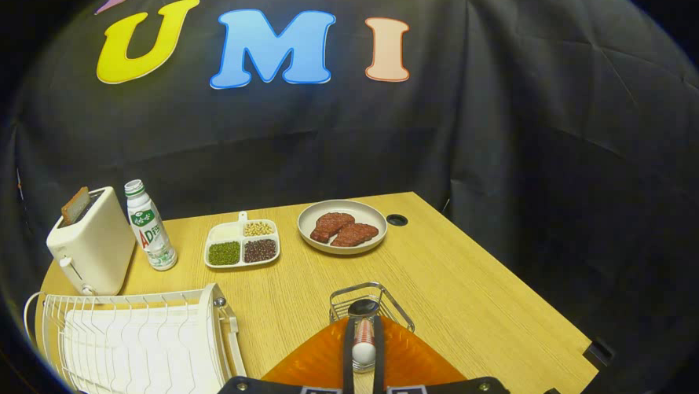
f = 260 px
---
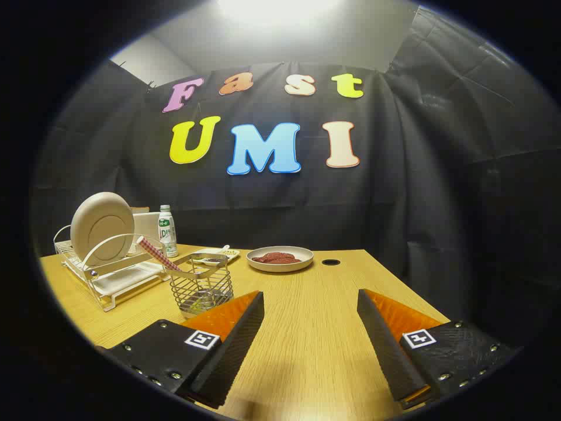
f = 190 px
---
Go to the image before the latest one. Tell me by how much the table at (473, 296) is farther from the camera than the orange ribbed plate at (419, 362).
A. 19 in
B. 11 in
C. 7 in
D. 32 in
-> B.
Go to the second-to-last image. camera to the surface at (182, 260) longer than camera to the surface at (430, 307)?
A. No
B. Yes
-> B.
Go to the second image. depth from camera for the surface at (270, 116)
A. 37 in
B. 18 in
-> A.
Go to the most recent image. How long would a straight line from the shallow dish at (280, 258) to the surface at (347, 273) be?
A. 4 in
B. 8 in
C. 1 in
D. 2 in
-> B.
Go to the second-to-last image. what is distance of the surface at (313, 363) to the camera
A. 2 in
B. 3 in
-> B.
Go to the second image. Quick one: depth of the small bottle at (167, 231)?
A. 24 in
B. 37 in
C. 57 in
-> A.
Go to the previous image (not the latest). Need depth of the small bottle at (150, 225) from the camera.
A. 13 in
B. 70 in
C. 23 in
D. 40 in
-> A.
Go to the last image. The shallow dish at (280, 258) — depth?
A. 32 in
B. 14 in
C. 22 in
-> C.
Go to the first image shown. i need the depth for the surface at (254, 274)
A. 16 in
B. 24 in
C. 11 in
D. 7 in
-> A.
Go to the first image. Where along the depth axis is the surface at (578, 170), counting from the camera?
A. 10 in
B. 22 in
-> B.
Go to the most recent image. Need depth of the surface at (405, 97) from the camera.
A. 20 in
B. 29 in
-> B.
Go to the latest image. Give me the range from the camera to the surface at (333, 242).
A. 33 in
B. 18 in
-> A.
